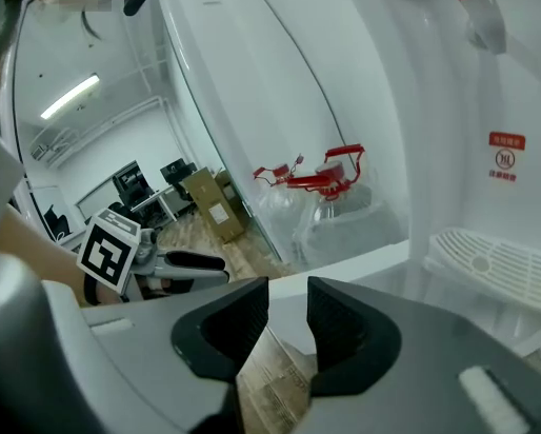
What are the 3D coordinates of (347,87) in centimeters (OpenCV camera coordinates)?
(19.3, -33.3, 30.5)

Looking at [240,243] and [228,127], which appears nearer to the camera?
[228,127]

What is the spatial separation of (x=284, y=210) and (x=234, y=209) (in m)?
1.63

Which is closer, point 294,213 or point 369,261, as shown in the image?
point 369,261

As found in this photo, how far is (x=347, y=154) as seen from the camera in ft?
1.17

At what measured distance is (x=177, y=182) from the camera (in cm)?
317.9

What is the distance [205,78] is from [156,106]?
423.7 cm

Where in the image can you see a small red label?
(505, 157)

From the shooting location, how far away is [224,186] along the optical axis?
6.746 feet

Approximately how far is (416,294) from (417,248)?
0.14 meters

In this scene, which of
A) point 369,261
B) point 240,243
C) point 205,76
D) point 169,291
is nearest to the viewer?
point 169,291

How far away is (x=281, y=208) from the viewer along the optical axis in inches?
21.72

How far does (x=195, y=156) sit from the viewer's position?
12.217 feet

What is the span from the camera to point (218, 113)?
0.55 meters

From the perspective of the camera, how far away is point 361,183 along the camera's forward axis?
0.32 m

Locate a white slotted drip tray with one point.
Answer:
(509, 272)

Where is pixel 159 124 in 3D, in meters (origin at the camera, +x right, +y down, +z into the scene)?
(-2.830, -2.188, 3.227)

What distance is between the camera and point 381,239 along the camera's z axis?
0.27m

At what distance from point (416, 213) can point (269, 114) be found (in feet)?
2.19
